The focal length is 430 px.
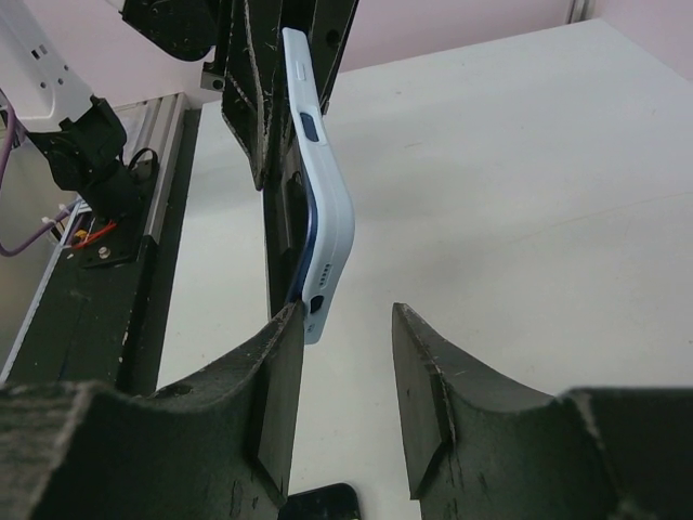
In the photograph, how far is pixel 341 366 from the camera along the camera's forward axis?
37.5 cm

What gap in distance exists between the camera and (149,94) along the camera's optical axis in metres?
0.788

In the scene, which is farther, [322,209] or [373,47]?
[373,47]

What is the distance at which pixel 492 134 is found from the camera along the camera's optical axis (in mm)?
554

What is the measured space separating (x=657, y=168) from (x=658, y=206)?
0.063 m

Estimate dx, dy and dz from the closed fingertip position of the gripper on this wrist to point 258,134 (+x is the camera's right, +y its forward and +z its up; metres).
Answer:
(-0.046, 0.063, 0.081)

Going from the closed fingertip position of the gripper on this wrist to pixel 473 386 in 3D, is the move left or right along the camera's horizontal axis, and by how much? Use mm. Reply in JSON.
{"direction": "right", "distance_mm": 24}

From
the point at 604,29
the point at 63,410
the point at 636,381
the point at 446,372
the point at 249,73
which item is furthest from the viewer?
the point at 604,29

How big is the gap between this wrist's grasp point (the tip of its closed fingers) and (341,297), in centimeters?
27.4

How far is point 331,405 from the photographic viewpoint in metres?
0.354

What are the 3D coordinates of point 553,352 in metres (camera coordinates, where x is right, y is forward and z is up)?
(0.170, 0.354, -0.075)

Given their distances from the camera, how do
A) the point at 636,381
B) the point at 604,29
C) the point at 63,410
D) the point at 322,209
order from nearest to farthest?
the point at 63,410 → the point at 322,209 → the point at 636,381 → the point at 604,29

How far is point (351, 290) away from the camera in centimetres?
42.7

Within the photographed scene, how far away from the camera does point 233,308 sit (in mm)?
435

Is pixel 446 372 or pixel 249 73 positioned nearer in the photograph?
pixel 446 372

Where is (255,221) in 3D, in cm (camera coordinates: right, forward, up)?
(-11.7, 51.4, 5.0)

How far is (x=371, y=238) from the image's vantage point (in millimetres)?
467

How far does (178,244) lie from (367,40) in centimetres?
49.3

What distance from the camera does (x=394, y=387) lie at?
0.356 m

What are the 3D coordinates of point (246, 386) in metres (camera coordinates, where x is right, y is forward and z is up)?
(-0.019, 0.076, -0.022)

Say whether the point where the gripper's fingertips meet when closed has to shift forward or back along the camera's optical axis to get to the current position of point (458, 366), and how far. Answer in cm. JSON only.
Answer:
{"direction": "back", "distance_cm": 6.0}

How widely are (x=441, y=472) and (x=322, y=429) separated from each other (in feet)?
0.948

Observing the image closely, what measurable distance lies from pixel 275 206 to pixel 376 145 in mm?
416

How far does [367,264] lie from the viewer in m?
0.445

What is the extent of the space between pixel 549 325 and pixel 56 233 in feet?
1.977

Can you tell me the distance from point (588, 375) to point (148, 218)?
514 millimetres

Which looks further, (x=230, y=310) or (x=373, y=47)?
(x=373, y=47)
